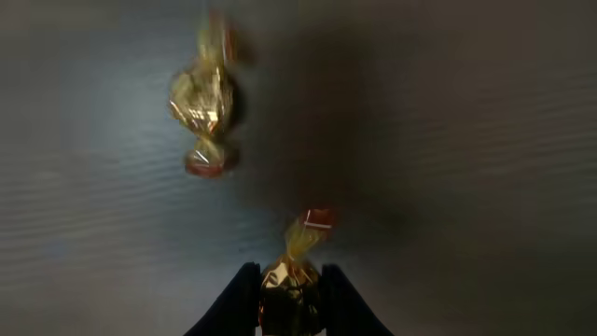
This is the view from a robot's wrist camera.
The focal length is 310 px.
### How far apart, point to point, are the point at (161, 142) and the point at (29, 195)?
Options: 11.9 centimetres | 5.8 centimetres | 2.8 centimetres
5.8 centimetres

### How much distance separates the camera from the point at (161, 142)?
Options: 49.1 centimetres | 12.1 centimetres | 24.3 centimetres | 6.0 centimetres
12.1 centimetres

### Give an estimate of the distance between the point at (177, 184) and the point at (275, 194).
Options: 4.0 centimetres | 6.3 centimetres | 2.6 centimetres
4.0 centimetres

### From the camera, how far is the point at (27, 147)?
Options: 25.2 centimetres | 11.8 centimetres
11.8 centimetres

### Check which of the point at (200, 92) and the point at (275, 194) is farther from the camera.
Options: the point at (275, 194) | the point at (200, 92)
the point at (275, 194)

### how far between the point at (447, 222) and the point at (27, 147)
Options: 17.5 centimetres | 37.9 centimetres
17.5 centimetres

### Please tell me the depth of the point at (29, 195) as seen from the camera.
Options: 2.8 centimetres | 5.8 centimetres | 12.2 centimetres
12.2 centimetres

